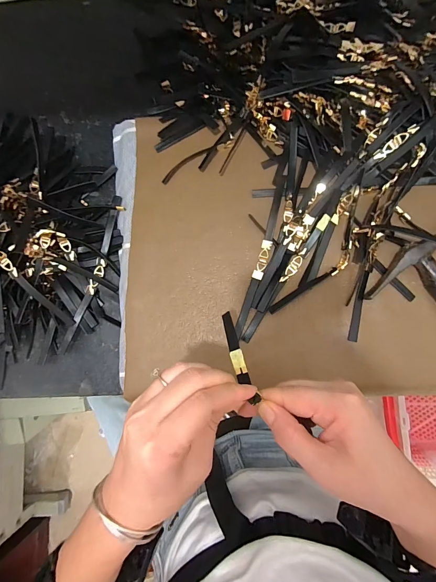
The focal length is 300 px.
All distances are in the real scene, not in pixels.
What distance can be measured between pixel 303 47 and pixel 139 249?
1.055 feet

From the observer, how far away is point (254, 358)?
35.1cm

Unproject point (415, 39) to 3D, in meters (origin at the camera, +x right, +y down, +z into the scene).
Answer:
(0.245, -0.312, 0.369)

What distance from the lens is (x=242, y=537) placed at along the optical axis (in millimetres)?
315

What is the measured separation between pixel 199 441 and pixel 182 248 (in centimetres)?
23.4

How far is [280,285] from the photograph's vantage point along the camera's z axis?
0.363m

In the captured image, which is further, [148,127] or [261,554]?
[148,127]

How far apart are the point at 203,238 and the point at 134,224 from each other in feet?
0.300

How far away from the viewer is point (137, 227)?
387 mm

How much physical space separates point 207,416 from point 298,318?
196 millimetres

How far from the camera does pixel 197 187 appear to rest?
1.281 ft

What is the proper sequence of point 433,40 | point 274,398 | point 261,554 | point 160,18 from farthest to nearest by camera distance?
point 160,18, point 433,40, point 261,554, point 274,398

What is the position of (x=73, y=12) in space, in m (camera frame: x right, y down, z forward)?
(-0.217, -0.417, 0.447)

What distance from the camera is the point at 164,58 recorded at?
43.1 cm

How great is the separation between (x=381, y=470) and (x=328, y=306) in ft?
0.620

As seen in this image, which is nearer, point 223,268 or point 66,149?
point 223,268

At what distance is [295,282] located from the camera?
363 mm

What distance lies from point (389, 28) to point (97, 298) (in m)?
0.501

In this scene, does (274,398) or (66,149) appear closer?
(274,398)

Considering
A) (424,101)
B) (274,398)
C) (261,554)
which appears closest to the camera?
(274,398)

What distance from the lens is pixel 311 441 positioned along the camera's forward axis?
8.04 inches

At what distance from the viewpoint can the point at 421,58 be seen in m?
0.351

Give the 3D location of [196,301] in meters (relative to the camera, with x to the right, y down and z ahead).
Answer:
(-0.027, 0.013, 0.374)
